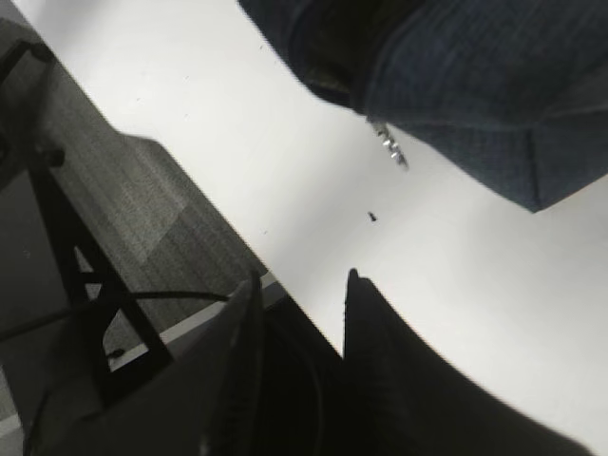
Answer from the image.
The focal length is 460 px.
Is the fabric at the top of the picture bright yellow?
No, it's dark blue.
What's the 3D distance the point at (76, 285) to the spot at (114, 120) in inches?
6 inches
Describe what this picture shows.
A gripper reaches over a white surface with dark blue fabric and a small dark speck on it, while a black frame and a cable can be seen beside it over a grey wood-like floor.
